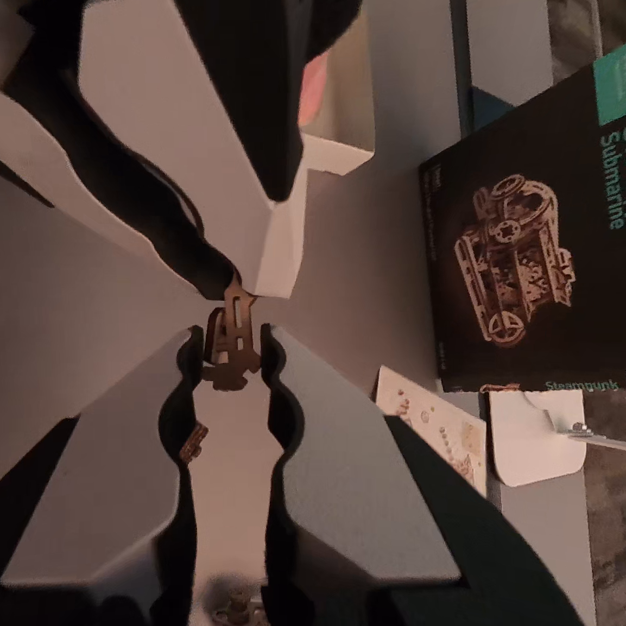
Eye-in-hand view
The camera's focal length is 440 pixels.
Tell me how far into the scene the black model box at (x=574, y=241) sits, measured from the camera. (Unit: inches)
12.7 in

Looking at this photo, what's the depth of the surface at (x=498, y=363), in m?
0.355 m

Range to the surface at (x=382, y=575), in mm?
62 mm

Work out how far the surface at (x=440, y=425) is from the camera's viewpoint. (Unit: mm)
382 mm

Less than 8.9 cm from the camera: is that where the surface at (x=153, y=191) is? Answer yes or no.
no

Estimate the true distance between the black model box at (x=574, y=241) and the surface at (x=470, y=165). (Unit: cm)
10.2 cm

